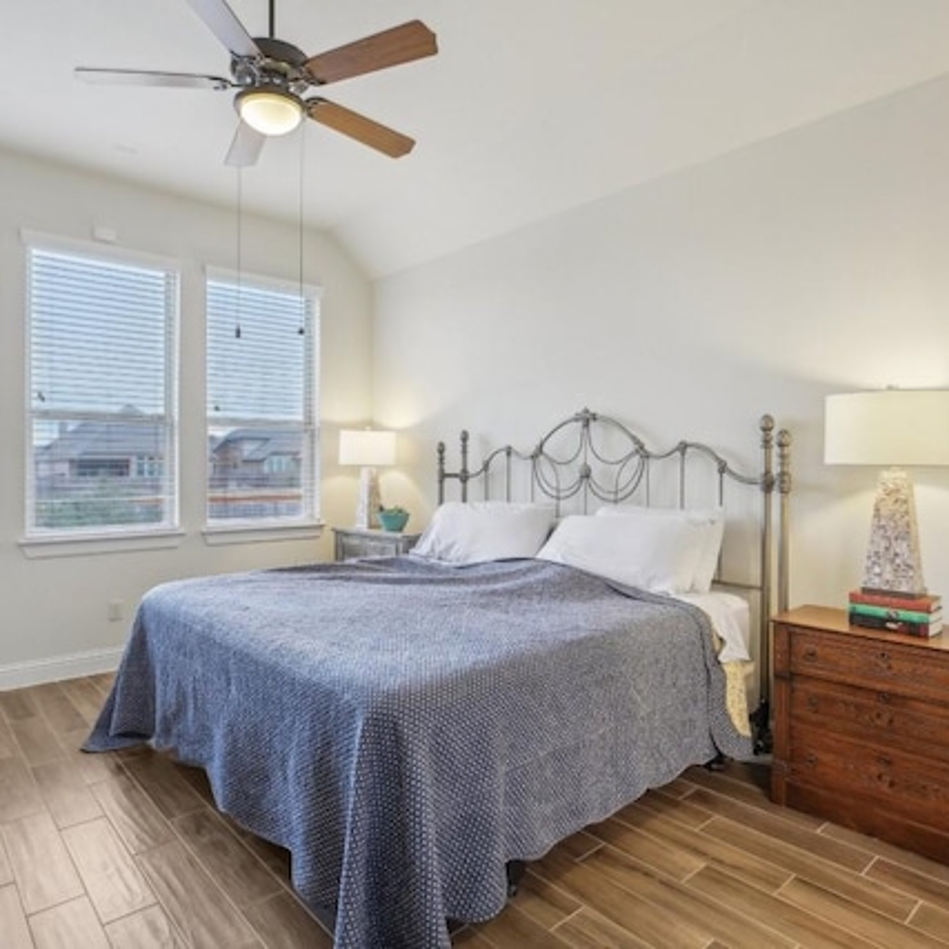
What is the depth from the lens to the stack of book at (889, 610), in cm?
232.2
